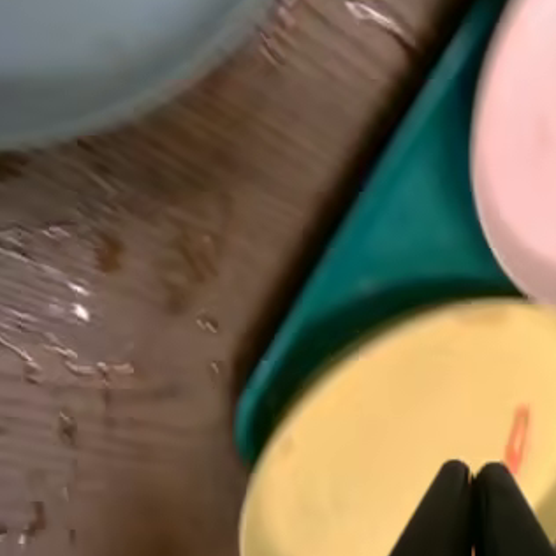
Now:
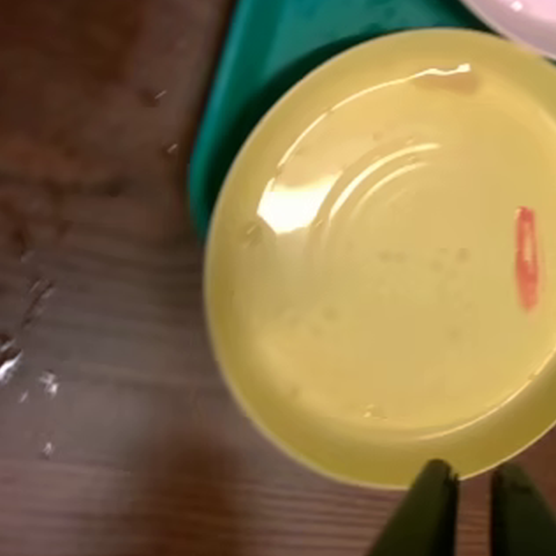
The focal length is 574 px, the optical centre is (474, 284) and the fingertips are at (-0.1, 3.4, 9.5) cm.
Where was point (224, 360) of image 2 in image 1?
[243, 544]
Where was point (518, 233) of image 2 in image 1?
[513, 425]
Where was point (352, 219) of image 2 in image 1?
[374, 427]
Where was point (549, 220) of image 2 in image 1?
[542, 414]
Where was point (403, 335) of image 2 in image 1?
[399, 509]
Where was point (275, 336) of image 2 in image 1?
[288, 520]
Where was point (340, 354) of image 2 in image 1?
[340, 528]
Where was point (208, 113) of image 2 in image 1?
[268, 356]
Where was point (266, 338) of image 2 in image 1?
[280, 524]
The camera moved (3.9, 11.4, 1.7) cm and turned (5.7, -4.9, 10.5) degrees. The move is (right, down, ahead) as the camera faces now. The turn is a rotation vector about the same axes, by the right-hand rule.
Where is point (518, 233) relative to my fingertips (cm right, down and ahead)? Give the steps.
Match in image 1: (513, 425)
Lens distortion: small
Corrected for the turn = (513, 425) rotated by (-5.7, 4.9, -10.5) degrees = (596, 474)
Parallax in y = 474 - 233 = 241 px
Pixels from centre = 474 - 284 = 190 px
Depth = (focal length · move down - pixels from centre · move ahead) / parallax = (574 · 11.4 - 190 · 1.7) / 241 = (6543.6 - 323) / 241 = 6220.6 / 241 = 25.8 cm
Right of the camera = (x - centre x) · depth / focal length = (518 - 474) · 25.8 / 574 = 2.0 cm
Down from the camera = (y - centre y) · depth / focal length = (233 - 284) · 25.8 / 574 = -2.3 cm
Offset = (right, down, depth) - fingertips = (2.0, -2.3, 25.8) - (-0.1, 3.4, 9.5) = (2.1, -5.7, 16.3) cm
If I closed now, would that point be between the fingertips? no
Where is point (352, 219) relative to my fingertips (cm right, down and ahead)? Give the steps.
Match in image 1: (374, 427)
Lens distortion: small
Corrected for the turn = (374, 427) rotated by (-5.7, 4.9, -10.5) degrees = (455, 499)
Parallax in y = 499 - 219 = 280 px
Pixels from centre = 499 - 284 = 215 px
Depth = (focal length · move down - pixels from centre · move ahead) / parallax = (574 · 11.4 - 215 · 1.7) / 280 = (6543.6 - 365.5) / 280 = 6178.1 / 280 = 22.1 cm
Right of the camera = (x - centre x) · depth / focal length = (352 - 474) · 22.1 / 574 = -4.7 cm
Down from the camera = (y - centre y) · depth / focal length = (219 - 284) · 22.1 / 574 = -2.5 cm
Offset = (right, down, depth) - fingertips = (-4.7, -2.5, 22.1) - (-0.1, 3.4, 9.5) = (-4.6, -5.9, 12.6) cm
If I closed now, would that point be between the fingertips? no
